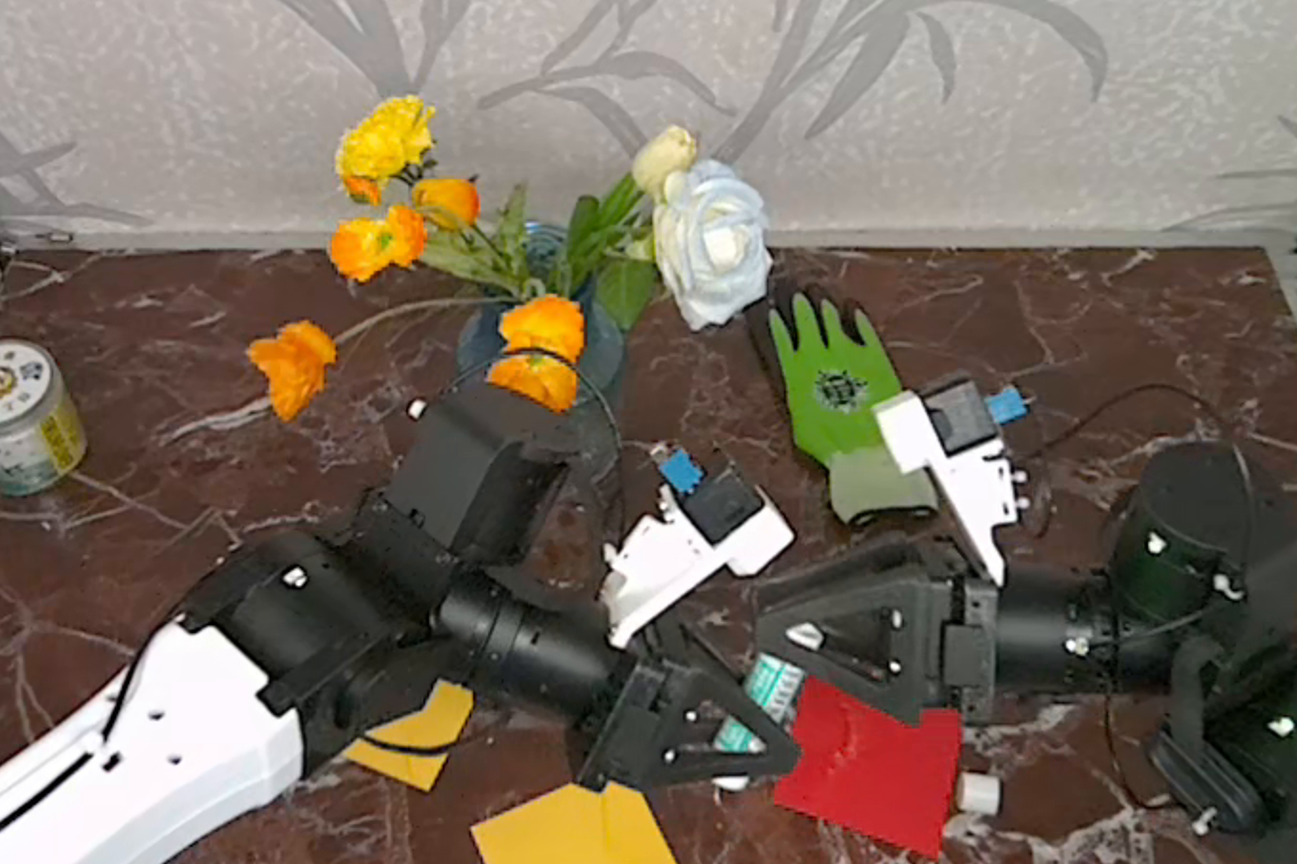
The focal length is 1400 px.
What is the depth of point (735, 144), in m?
1.202
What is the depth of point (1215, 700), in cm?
57.8
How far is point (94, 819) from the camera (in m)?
0.465
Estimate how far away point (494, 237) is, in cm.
88.5
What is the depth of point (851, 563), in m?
0.669
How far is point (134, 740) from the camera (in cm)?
48.5
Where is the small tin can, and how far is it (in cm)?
(8, 399), 101.6 cm
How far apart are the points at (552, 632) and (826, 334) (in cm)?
59.9
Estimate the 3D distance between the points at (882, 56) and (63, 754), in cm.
86.7
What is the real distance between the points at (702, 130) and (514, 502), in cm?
67.6
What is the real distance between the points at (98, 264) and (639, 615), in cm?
79.9
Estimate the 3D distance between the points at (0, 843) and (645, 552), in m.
0.278
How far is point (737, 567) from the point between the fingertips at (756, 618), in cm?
4.9
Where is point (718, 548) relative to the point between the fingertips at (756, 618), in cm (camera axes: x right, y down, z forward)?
-2.1, -3.8, -4.3
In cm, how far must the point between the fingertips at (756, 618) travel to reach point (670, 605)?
6.4
